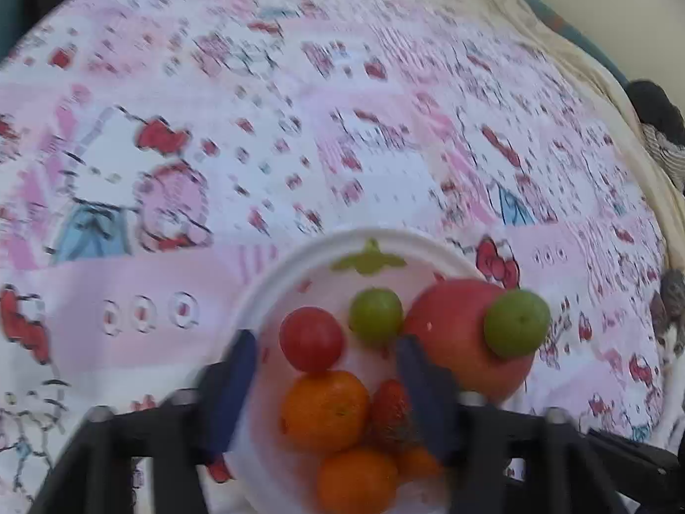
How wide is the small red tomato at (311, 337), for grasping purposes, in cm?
2.8 centimeters

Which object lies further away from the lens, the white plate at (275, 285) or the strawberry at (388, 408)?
The white plate

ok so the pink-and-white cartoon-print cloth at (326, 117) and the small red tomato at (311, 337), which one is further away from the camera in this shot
The pink-and-white cartoon-print cloth

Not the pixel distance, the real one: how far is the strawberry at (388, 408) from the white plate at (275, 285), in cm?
8.3 centimeters

